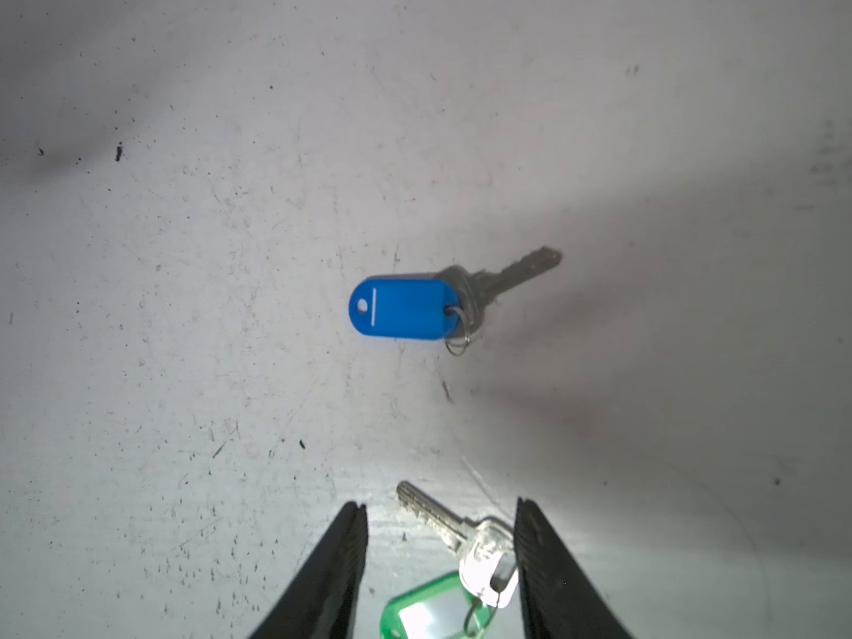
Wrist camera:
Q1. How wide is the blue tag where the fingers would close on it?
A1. The span of the blue tag from edge to edge is 21 mm.

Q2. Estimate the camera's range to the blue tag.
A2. The depth of the blue tag is 143 mm.

